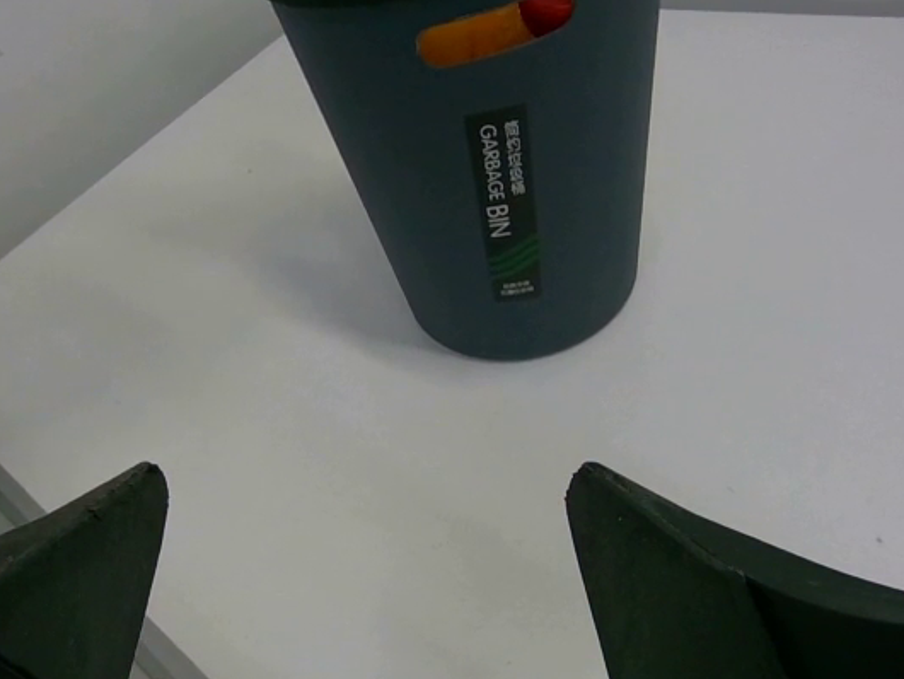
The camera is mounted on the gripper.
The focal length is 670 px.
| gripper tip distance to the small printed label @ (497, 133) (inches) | 7.7 |
